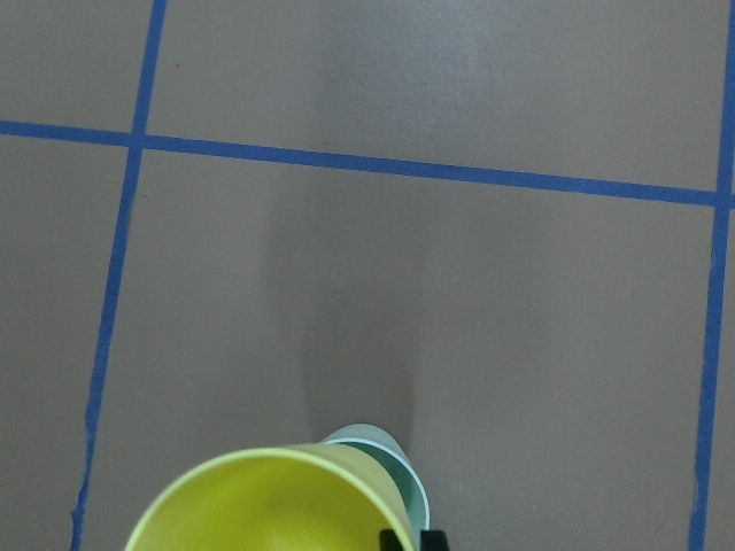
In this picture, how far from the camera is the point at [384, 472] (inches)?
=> Its depth is about 7.6 in.
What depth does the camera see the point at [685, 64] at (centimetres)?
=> 36.0 cm.
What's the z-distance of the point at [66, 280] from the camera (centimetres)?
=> 37.1 cm.
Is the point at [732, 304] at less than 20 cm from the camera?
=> no
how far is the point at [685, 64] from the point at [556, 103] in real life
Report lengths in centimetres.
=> It's about 9.1 cm.
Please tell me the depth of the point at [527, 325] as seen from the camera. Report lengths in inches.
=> About 14.0 in from the camera.
